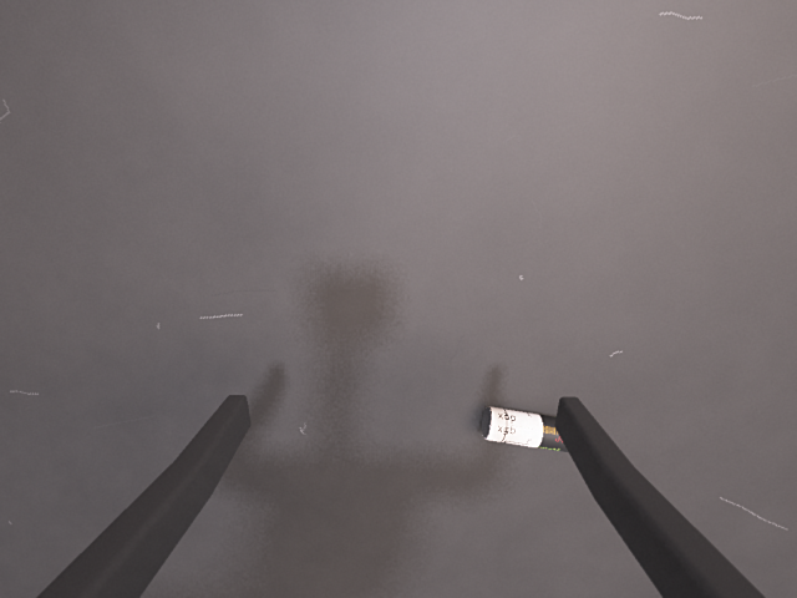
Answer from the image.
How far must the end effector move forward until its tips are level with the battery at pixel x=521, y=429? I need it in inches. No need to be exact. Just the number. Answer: 2
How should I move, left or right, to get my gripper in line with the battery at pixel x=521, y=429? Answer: right
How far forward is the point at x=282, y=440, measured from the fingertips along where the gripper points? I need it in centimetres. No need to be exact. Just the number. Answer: 6
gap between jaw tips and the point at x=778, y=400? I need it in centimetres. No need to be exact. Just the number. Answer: 18
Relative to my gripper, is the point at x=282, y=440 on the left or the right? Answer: left
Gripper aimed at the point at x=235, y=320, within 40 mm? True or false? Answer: false
